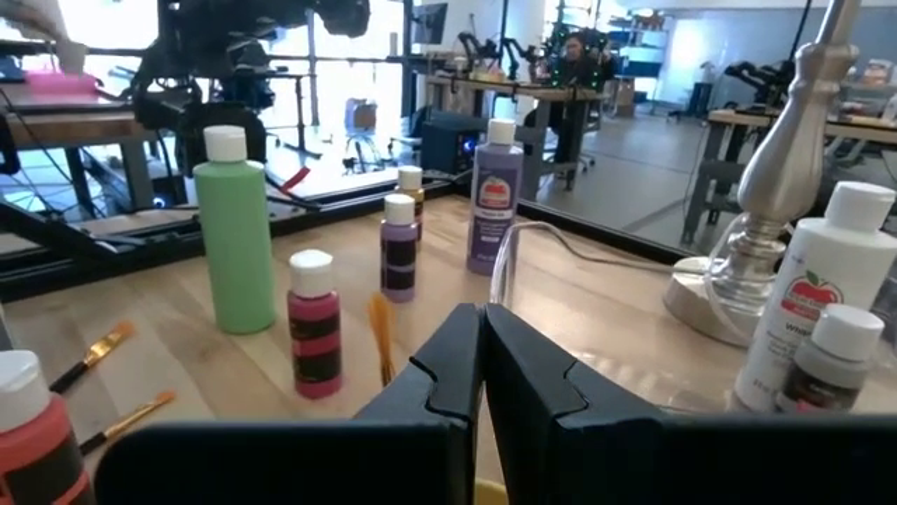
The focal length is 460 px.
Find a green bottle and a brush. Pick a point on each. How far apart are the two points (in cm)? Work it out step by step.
Green bottle: pixel (229, 176), depth ≈ 32.5 cm
Brush: pixel (104, 345), depth ≈ 34.1 cm
Difference in the image plane ≈ 16.2 cm
Depth difference = 34.1 - 32.5 = 1.6 cm
Distance = √(difference in the image plane² + depth difference²) = √(16.2² + 1.6²) = 16.3 cm
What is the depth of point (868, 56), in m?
3.363
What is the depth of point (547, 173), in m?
3.544
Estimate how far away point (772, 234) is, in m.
0.406
